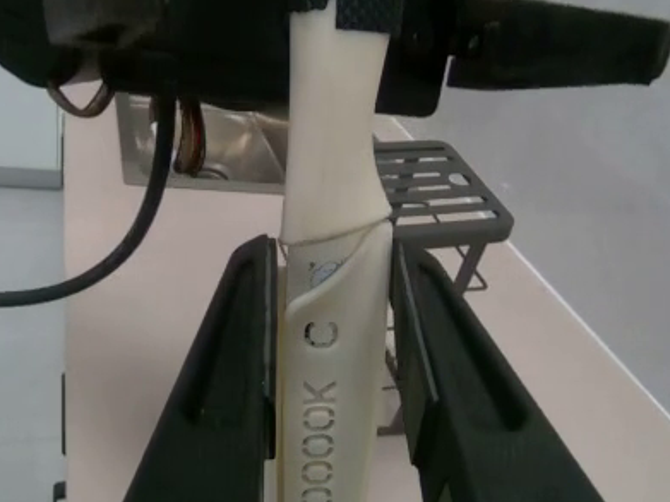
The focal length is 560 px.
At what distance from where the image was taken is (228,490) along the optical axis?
6.8 centimetres

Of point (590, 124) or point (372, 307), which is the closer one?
point (372, 307)

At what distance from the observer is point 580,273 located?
0.70 metres

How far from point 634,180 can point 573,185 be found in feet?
0.27

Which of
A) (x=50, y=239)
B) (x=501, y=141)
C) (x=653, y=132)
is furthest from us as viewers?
(x=50, y=239)

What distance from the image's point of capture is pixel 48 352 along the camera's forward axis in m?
1.38

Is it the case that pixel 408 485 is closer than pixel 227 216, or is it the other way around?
pixel 408 485

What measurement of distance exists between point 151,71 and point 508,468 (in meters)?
0.16

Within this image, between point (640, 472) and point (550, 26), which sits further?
point (640, 472)

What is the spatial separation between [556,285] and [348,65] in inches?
27.47

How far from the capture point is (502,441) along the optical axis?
7.6cm

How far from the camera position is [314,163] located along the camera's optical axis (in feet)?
0.35

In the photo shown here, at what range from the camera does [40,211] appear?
1.81 m

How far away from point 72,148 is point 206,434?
0.74 metres

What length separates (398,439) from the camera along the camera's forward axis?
1.593 feet

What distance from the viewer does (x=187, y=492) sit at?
6.7 centimetres

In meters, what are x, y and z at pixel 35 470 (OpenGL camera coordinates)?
(-0.642, -0.470, -1.130)

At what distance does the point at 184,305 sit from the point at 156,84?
1.244ft

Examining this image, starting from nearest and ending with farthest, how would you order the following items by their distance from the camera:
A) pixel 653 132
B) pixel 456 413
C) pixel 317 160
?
pixel 456 413 → pixel 317 160 → pixel 653 132

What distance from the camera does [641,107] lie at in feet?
2.11

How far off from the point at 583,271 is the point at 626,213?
85 mm

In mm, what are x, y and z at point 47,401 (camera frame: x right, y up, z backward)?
(-684, -358, -1264)

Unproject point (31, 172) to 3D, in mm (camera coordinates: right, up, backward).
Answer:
(-1041, 271, -1850)
